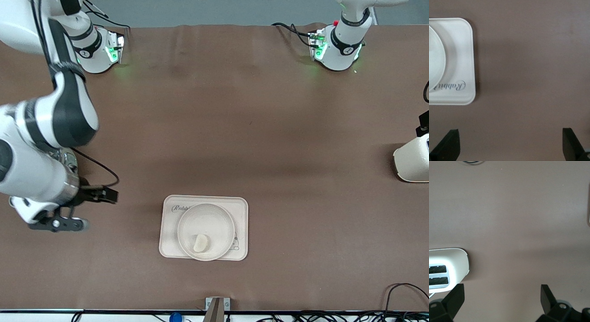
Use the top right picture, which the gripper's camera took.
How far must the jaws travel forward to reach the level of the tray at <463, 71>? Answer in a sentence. Measured along the approach axis, the fingertips are short of the tray at <463, 71> by 11.5 in.
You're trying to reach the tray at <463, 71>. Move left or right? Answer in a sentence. In this image, the tray at <463, 71> sits on the gripper's left.
